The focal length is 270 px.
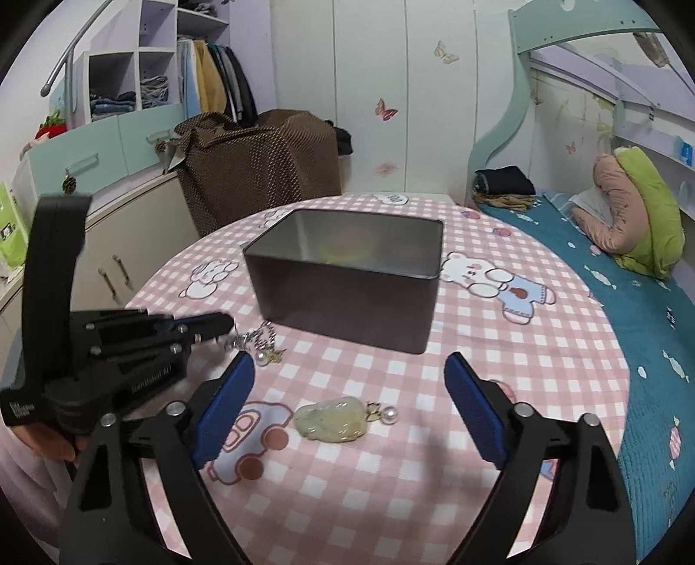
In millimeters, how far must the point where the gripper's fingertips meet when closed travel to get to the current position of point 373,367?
62

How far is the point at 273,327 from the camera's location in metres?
0.222

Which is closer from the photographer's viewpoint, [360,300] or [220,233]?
[360,300]

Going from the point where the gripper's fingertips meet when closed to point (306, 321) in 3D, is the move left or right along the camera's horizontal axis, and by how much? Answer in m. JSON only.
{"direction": "left", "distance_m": 0.034}

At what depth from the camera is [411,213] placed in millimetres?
410

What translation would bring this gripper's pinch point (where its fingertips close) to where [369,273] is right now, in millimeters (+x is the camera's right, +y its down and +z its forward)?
(12, -42, 32)

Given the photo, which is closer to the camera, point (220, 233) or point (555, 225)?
point (220, 233)

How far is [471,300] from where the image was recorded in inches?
9.21

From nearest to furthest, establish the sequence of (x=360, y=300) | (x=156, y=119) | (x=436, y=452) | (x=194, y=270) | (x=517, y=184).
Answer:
1. (x=436, y=452)
2. (x=360, y=300)
3. (x=194, y=270)
4. (x=156, y=119)
5. (x=517, y=184)

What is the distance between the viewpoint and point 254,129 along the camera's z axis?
29.36 inches

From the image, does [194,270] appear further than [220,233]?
No

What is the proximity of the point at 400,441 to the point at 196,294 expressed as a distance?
0.252 metres

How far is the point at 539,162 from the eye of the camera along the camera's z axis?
3.980ft

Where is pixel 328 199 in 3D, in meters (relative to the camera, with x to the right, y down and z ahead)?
(-0.037, -0.156, 0.485)

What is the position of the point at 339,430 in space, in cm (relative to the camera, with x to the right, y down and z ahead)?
(-0.4, 8.5, 13.8)

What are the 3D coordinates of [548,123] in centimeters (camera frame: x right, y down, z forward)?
(120.6, -95.8, 105.0)

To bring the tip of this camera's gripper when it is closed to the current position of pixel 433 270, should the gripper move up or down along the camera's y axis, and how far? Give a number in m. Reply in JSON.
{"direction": "up", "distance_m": 0.044}

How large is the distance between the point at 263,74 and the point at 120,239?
118.4 centimetres

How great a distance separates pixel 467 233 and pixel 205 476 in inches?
15.43

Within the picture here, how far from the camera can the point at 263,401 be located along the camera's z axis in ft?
0.533

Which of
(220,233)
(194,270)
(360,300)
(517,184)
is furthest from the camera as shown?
(517,184)

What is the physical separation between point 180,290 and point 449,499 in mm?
324

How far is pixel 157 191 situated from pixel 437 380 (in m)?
0.987

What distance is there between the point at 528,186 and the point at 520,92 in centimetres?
58.8

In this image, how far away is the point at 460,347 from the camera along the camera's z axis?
19.1 centimetres

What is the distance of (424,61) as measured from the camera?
103.6 cm

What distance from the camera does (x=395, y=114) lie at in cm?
125.4
